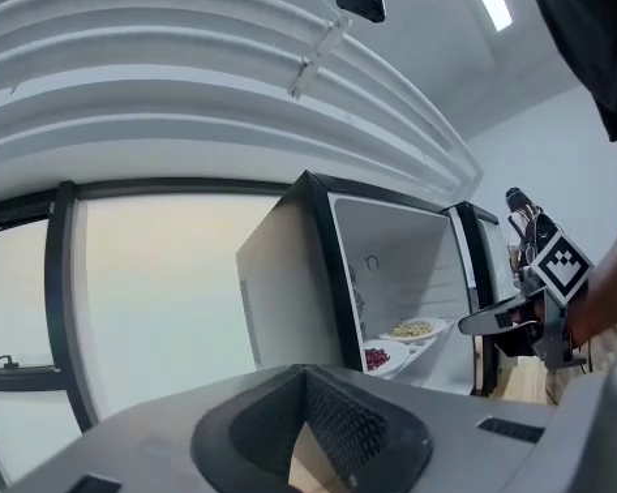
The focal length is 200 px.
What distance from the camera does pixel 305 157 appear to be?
1.048 meters

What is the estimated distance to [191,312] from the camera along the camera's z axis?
78.2cm

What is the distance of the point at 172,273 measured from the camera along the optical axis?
0.796 meters

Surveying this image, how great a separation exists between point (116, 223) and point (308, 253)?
3.464 ft

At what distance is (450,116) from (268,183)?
2563mm

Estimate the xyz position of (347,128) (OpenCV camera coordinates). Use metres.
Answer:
(0.255, -0.768, 1.191)

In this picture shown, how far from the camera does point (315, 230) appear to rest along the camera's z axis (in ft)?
0.630

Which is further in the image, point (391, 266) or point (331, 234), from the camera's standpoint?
point (391, 266)

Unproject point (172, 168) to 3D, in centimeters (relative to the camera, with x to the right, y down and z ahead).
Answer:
(-65.9, -39.9, 83.2)

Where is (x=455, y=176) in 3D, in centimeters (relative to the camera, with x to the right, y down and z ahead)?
(178.2, -88.3, 206.7)

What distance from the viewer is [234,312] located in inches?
34.70

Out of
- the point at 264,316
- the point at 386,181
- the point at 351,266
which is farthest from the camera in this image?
the point at 386,181

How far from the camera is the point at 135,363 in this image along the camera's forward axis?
58.4 centimetres

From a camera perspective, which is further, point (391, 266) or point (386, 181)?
point (386, 181)

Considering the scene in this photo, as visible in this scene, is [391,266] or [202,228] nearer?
[391,266]

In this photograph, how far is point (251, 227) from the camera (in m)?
1.081

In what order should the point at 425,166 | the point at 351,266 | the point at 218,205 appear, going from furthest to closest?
the point at 425,166 → the point at 218,205 → the point at 351,266

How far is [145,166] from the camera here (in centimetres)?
73.7

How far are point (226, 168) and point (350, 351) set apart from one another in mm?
1063

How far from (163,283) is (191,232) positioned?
28.4 cm

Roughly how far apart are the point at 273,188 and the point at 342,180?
1.056 meters

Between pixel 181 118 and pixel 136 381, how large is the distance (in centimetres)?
118.7

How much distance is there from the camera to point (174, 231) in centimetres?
85.6
